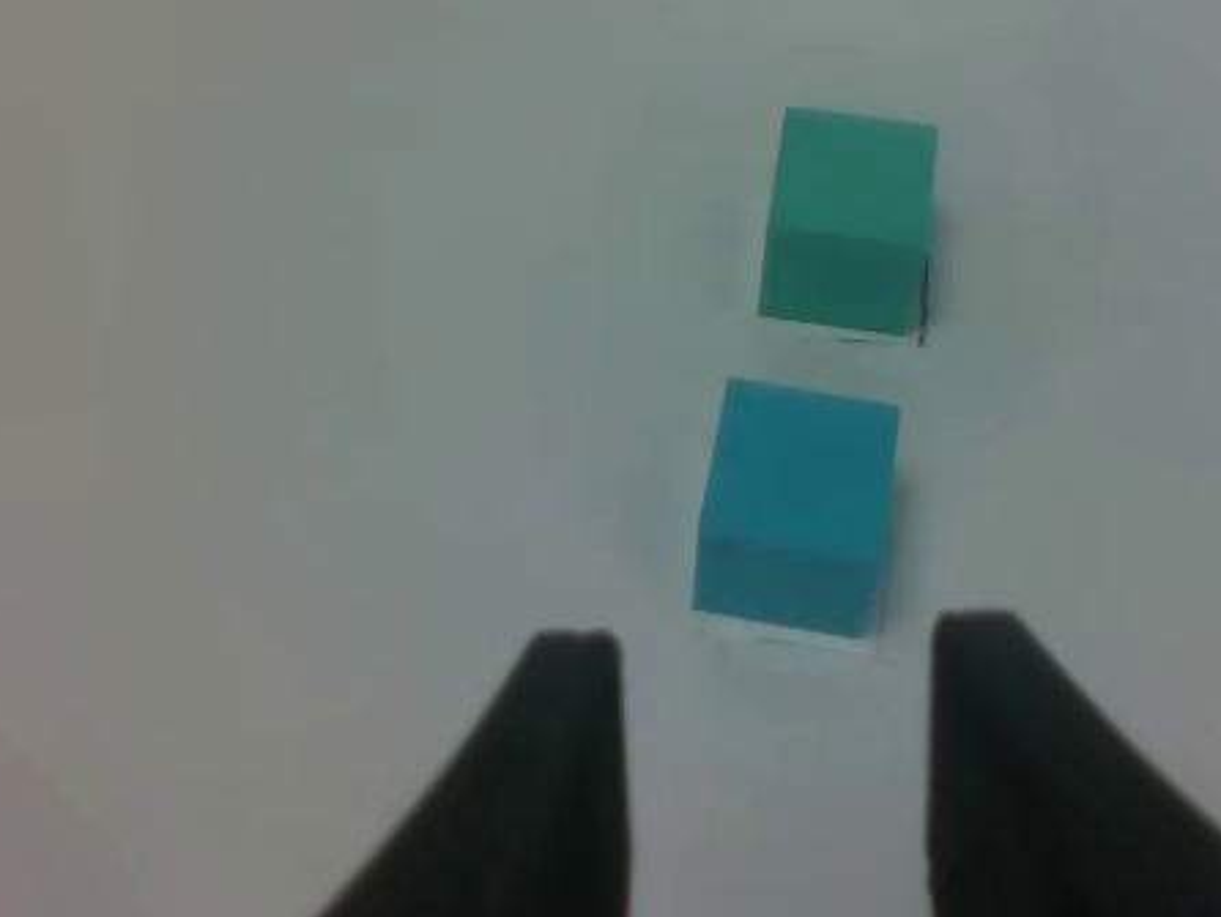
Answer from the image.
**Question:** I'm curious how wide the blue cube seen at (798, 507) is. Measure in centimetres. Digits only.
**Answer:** 4.1

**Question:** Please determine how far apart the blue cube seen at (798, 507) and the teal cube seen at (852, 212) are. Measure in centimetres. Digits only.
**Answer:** 8.6

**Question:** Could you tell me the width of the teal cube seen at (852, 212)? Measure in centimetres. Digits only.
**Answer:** 4.0

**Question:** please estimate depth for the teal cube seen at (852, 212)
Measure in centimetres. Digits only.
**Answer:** 41.5

